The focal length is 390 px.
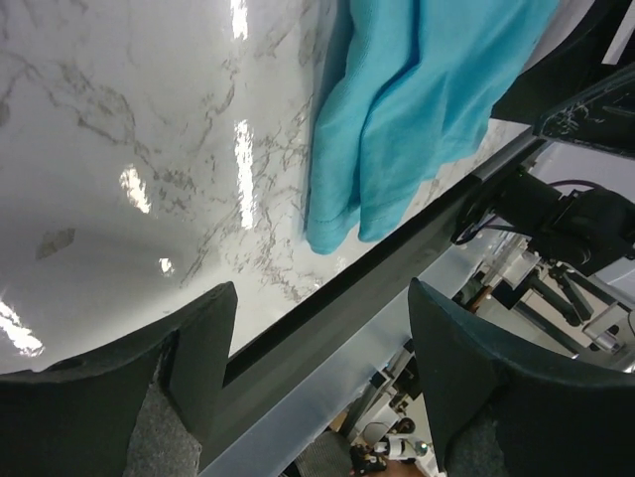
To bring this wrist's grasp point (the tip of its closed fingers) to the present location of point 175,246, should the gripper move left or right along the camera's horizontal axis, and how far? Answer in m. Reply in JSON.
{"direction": "left", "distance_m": 0.049}

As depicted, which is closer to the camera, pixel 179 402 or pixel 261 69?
pixel 179 402

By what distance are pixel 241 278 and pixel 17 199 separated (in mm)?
103

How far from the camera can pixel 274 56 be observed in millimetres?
114

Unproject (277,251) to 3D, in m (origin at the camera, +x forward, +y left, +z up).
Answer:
(0.190, 0.022, -0.006)

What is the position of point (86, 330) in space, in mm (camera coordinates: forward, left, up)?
(128, 79, -30)

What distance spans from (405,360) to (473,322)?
83.5 centimetres

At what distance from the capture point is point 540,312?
3.701 meters

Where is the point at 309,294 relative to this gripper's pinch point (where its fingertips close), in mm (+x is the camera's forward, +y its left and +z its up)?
(107, 8, -17)

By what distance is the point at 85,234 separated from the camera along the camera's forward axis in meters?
0.105

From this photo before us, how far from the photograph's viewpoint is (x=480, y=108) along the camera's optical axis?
0.685 feet

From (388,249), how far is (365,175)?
162 millimetres

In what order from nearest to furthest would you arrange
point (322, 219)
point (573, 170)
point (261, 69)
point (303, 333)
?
point (261, 69) → point (322, 219) → point (303, 333) → point (573, 170)

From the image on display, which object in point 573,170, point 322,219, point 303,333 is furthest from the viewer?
point 573,170

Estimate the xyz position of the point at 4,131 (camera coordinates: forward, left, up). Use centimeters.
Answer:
(7.7, 6.4, 2.2)

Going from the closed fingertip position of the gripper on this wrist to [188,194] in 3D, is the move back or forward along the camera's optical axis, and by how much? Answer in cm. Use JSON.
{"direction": "back", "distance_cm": 2.6}

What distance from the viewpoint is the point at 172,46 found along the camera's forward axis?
90mm

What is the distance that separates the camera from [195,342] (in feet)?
0.337

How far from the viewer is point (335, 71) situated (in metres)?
0.138

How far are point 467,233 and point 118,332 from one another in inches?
15.24

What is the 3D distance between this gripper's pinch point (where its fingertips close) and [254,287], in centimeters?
5.7

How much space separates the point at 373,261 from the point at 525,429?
0.258 meters

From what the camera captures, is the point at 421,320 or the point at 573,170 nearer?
the point at 421,320

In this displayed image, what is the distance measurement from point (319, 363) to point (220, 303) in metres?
0.266

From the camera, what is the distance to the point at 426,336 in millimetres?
121

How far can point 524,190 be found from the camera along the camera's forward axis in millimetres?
444

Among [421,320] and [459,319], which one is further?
[421,320]
